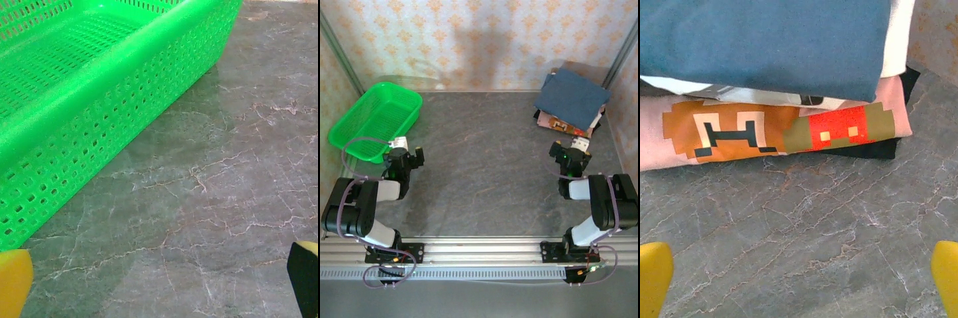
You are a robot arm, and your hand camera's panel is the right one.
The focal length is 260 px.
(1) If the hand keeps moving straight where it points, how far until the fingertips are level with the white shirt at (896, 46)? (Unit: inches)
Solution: 5.1 in
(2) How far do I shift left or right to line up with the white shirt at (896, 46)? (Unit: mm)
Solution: right 67 mm
